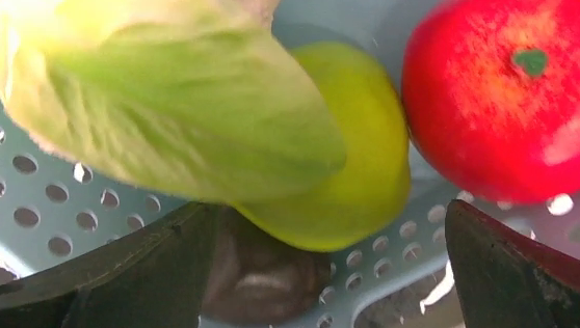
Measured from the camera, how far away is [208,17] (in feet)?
0.315

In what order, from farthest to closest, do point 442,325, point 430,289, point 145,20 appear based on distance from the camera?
point 430,289, point 442,325, point 145,20

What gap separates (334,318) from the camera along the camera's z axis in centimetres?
18.1

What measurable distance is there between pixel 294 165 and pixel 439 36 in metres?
0.059

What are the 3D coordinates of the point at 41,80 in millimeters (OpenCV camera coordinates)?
(-54, -18, 103)

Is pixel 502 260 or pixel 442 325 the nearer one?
pixel 502 260

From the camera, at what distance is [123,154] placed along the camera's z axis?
0.107m

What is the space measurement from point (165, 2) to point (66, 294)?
0.190ft

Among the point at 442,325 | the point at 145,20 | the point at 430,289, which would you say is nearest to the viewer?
the point at 145,20

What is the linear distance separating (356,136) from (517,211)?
0.068 meters

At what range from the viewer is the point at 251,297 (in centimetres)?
17.8

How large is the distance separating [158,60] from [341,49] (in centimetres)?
7.3

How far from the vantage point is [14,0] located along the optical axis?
0.099 metres

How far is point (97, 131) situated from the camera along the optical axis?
106mm

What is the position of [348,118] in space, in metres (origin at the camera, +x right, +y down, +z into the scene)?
(0.018, -0.013, 0.133)

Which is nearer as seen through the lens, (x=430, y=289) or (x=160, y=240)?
(x=160, y=240)

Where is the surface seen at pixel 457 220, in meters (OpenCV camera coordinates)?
(0.051, 0.017, 0.131)

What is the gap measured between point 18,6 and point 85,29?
0.053 ft

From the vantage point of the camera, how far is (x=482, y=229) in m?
0.111

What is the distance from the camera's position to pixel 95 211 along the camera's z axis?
0.188 m

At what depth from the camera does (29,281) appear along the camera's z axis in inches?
3.40

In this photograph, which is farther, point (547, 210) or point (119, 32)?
point (547, 210)

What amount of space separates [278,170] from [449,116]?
0.056 metres
